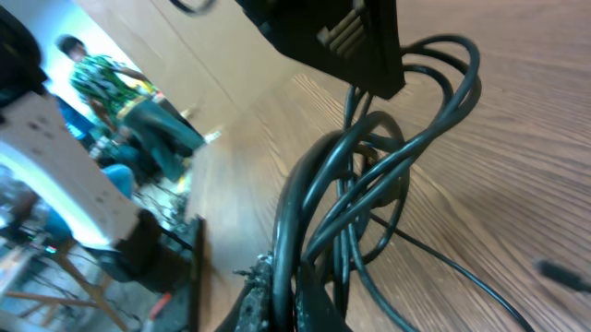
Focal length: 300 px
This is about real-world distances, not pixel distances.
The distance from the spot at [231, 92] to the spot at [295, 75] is 21 cm.
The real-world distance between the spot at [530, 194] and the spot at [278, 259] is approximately 30 cm.
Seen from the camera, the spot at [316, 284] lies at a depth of 7 cm.
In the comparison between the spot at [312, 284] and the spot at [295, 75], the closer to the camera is the spot at [312, 284].
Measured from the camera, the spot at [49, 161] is 29 cm away.
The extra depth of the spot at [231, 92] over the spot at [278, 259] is 84 cm.
